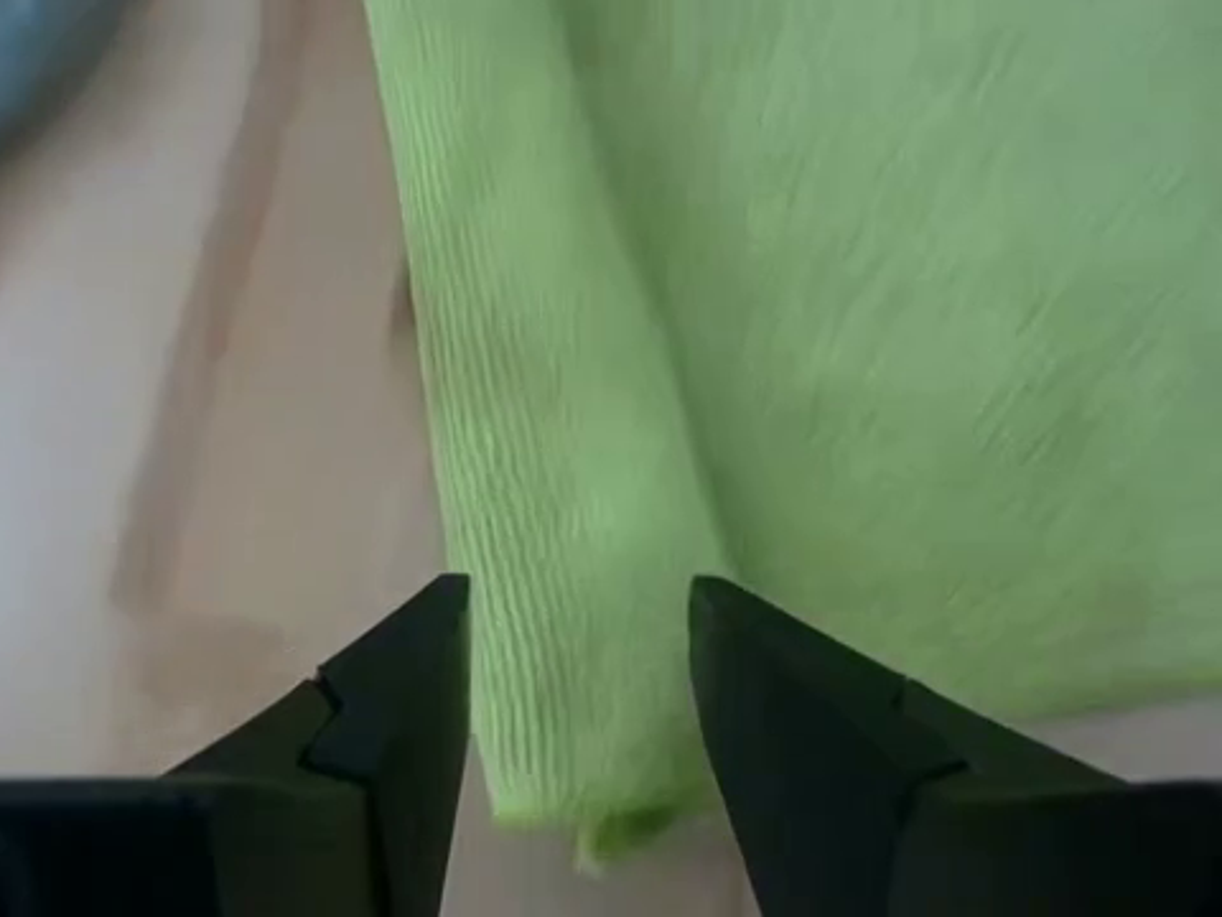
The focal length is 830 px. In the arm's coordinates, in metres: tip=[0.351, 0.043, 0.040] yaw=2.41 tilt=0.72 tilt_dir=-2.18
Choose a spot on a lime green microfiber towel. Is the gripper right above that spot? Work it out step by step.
Lime green microfiber towel: pixel (864, 253)
Spot straight below the gripper: (586, 646)
Gap right in the picture ≈ 0.053 m
Gap up in the picture ≈ 0.069 m
Picture right, in the arm's axes = (cos(yaw), sin(yaw)) = (cos(2.41), sin(2.41)) = (-0.744, 0.668)
Picture up, in the arm's axes = (-sin(yaw), cos(yaw)) = (-0.668, -0.744)
Move = gap right * picture right + gap up * picture up = 0.053 * (-0.744, 0.668) + 0.069 * (-0.668, -0.744) = (-0.086, -0.016) m
Target = tip + move = (0.351, 0.043) + (-0.086, -0.016) = (0.265, 0.027) m
Distance to move = sqrt((-0.086)^2 + (-0.016)^2) = 0.087 m
Lined up (within 0.02 m)? 0.087 >= 0.02, so no
